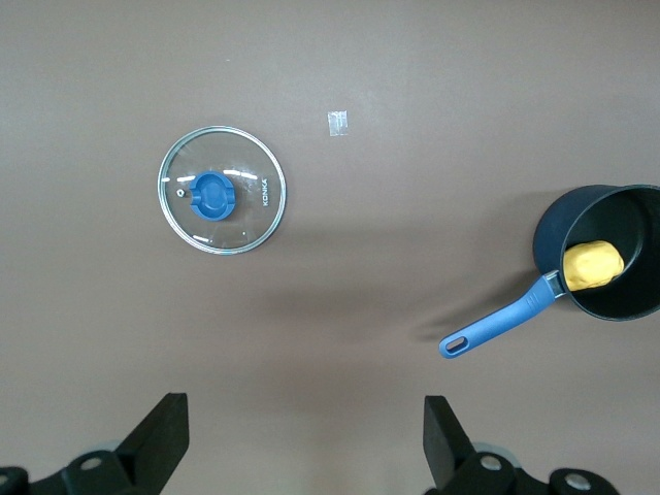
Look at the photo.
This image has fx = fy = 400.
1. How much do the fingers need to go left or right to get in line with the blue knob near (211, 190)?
141 mm to the left
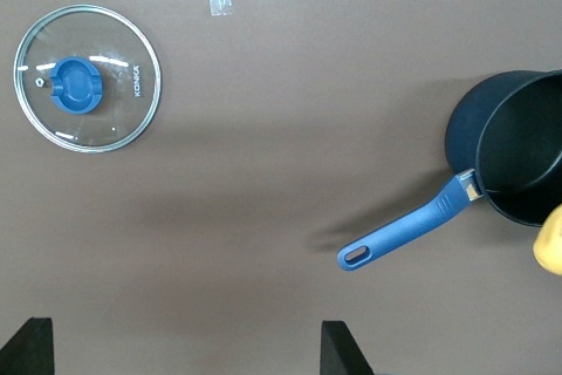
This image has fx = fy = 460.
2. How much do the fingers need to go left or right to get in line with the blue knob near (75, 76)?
144 mm to the left
